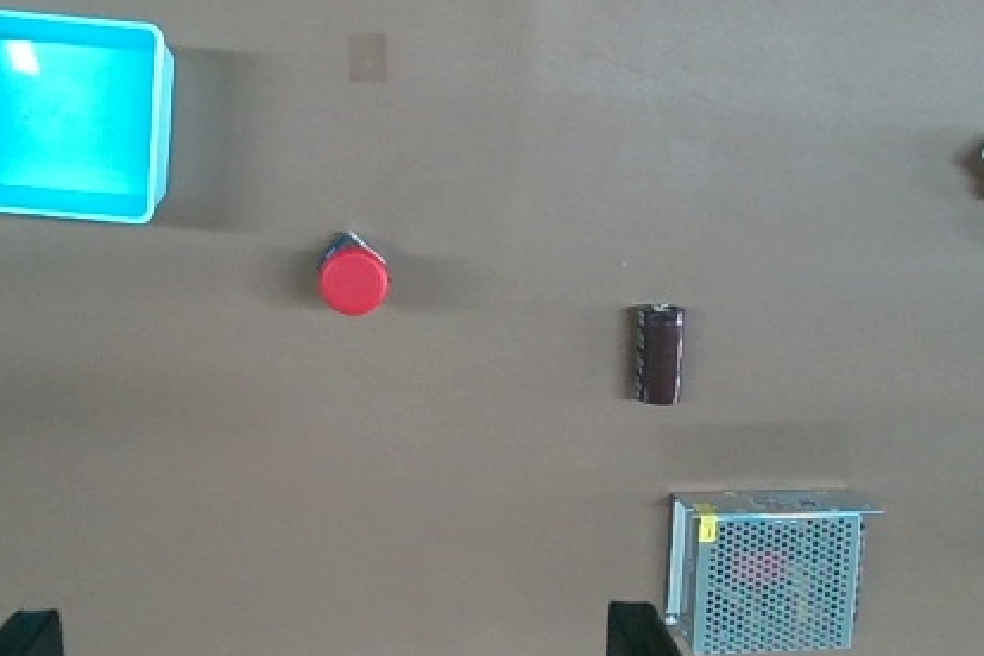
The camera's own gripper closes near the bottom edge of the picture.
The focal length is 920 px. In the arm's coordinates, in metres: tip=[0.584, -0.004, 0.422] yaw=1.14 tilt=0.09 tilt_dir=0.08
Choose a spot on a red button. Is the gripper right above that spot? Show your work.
Red button: at (352, 276)
Going straight down, the gripper lands at: (353, 287)
Offset right in the picture ≈ 0.000 m
Offset up in the picture ≈ 0.007 m
Picture right, in the arm's axes = (cos(yaw), sin(yaw)) = (cos(1.14), sin(1.14)) = (0.418, 0.909)
Picture up, in the arm's axes = (-sin(yaw), cos(yaw)) = (-0.909, 0.418)
Move = offset right * picture right + offset up * picture up = 0.000 * (0.418, 0.909) + 0.007 * (-0.909, 0.418) = (-0.006, 0.003) m
Goal = tip + move = (0.584, -0.004) + (-0.006, 0.003) = (0.578, -0.001) m
Distance to move = sqrt((-0.006)^2 + 0.003^2) = 0.007 m
Lined up (within 0.02 m)? 0.007 < 0.02, so yes
